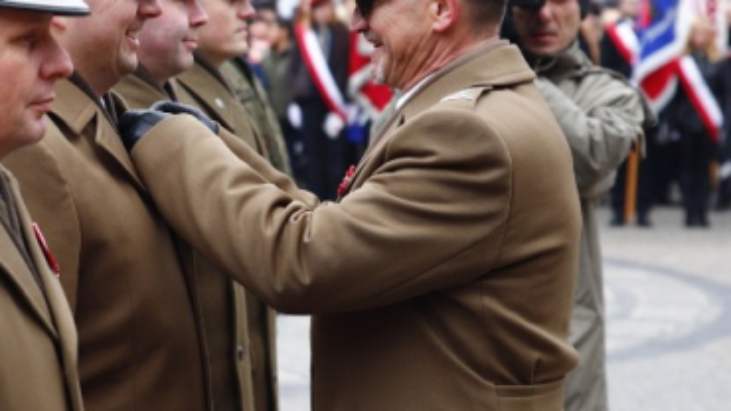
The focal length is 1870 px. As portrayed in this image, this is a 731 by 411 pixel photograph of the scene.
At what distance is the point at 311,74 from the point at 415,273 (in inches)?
595

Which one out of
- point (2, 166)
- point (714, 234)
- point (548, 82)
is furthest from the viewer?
point (714, 234)

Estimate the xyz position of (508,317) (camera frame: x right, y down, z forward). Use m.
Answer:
(0.26, 0.20, 3.44)

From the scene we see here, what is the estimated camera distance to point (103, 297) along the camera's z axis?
343 cm

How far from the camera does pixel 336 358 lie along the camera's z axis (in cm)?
359

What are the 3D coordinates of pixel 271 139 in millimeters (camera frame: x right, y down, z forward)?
(-325, -229, 6468)

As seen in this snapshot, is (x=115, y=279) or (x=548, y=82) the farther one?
(x=548, y=82)

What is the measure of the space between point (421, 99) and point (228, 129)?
854 millimetres

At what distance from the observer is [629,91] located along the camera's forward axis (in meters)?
5.89

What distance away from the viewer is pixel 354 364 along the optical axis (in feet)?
11.7

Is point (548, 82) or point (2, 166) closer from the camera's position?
point (2, 166)

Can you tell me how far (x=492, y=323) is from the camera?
11.3 feet

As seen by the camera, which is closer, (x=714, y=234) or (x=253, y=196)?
(x=253, y=196)

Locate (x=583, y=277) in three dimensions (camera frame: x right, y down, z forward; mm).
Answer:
(636, 211, 5511)

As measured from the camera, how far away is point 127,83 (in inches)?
158

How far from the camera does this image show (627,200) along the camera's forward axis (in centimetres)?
1886

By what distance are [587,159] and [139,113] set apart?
217 cm

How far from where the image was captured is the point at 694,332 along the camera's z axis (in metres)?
12.0

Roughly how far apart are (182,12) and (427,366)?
1.03 metres

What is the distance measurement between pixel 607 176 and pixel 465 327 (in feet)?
7.40

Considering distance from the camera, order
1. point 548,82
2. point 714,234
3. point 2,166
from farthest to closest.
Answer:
point 714,234 → point 548,82 → point 2,166

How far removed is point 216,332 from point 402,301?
450mm

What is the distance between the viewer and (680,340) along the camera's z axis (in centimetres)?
1172
